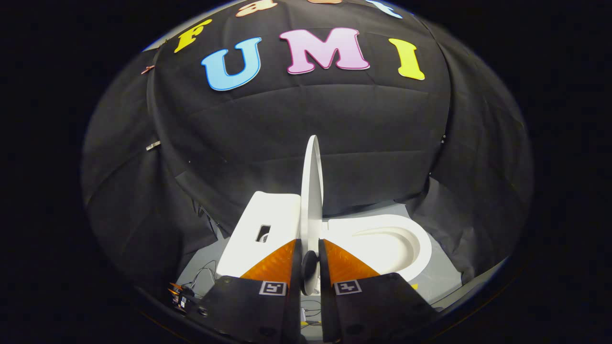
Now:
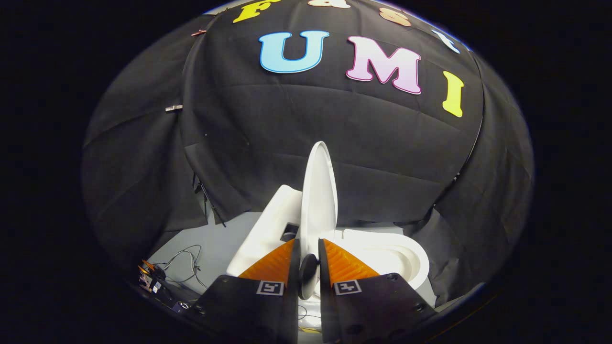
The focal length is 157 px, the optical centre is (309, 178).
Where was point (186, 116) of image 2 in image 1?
[167, 150]
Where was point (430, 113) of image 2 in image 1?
[387, 84]
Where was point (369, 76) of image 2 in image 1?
[310, 66]
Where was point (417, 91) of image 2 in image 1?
[365, 65]
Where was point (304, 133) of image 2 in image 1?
[270, 137]
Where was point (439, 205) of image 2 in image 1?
[434, 172]
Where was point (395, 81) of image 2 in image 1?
[338, 63]
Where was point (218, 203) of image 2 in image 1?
[220, 219]
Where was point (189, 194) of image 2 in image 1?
[192, 217]
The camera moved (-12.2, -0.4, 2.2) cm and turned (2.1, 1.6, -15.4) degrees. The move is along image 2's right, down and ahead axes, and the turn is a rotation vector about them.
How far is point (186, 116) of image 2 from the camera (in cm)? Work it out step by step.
Match in image 1: (167, 150)
Lens distortion: too large to triangulate
Estimated depth ≈ 60.7 cm
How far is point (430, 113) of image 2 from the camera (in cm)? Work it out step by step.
Match in image 1: (387, 84)
Lens distortion: too large to triangulate
Estimated depth ≈ 51.1 cm
